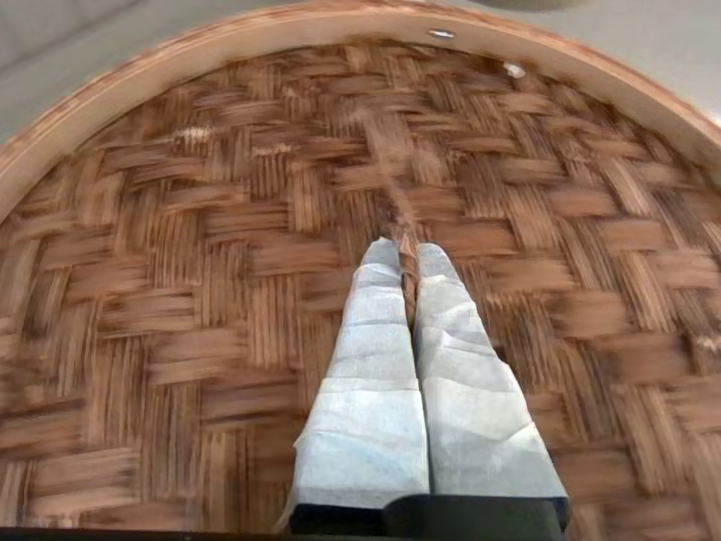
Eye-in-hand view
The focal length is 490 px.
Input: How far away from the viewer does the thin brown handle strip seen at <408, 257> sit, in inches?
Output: 4.9
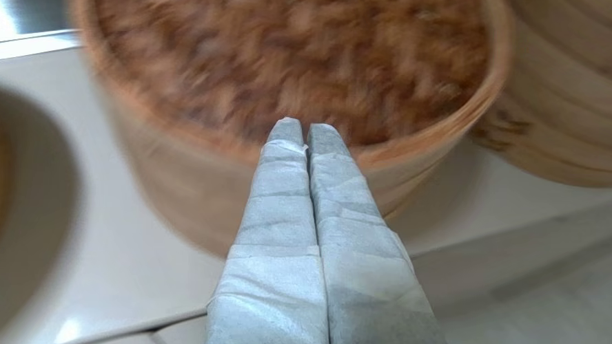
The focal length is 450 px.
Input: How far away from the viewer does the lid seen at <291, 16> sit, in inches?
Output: 9.9
